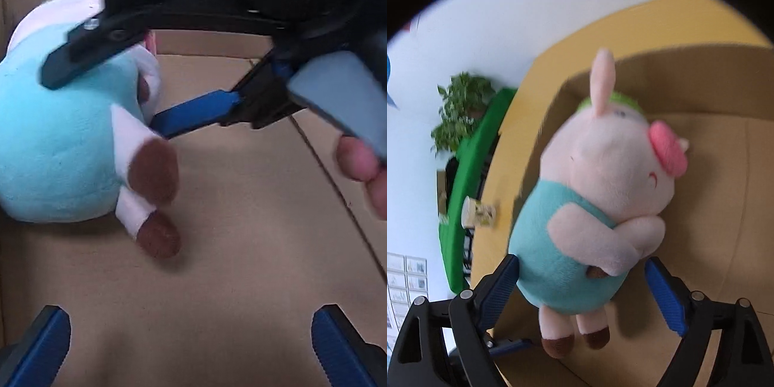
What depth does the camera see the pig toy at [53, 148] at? About 14.4 centimetres.
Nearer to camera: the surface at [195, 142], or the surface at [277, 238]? I'd say the surface at [277, 238].
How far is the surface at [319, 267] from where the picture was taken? About 22.9 centimetres from the camera.
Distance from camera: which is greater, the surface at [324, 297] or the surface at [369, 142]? The surface at [324, 297].
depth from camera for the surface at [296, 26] 11.8 centimetres.
